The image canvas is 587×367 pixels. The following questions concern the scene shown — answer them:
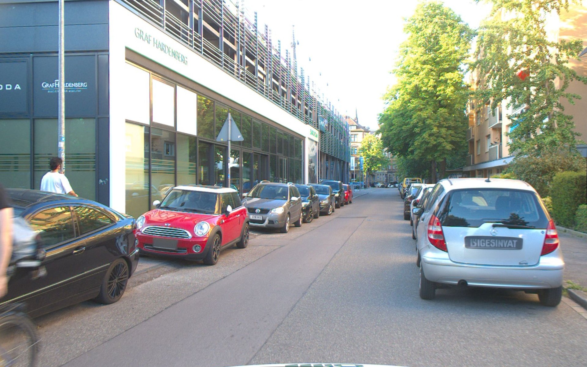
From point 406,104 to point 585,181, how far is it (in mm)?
30272

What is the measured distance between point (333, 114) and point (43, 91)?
45935 mm

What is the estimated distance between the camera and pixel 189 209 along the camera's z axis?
10.2 m

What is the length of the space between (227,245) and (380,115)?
39.8 metres

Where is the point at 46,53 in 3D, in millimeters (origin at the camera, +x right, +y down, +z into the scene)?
(-6324, -3025, 12386)

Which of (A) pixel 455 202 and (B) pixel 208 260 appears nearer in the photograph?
(A) pixel 455 202

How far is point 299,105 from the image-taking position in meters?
38.3

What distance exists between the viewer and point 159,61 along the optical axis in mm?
14784

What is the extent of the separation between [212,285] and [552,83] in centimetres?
2038

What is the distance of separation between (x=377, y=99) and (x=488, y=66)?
2607 centimetres

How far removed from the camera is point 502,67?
24.0 meters

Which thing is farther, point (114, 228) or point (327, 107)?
point (327, 107)

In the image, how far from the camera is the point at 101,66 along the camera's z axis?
1239 centimetres

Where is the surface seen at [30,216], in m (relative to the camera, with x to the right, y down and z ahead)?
(-1.82, 0.23, 3.34)

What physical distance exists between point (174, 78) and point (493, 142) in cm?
3237

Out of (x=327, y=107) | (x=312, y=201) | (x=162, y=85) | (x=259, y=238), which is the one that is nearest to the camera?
(x=259, y=238)

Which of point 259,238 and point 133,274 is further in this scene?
point 259,238

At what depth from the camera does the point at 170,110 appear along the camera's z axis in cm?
1572

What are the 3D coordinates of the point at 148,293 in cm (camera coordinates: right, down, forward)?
(-223, 160, 734)

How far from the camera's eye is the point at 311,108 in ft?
143

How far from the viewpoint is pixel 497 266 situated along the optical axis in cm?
596

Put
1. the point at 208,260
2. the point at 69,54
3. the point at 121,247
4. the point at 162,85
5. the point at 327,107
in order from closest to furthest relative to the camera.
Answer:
the point at 121,247, the point at 208,260, the point at 69,54, the point at 162,85, the point at 327,107

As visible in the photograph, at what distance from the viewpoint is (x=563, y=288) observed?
241 inches
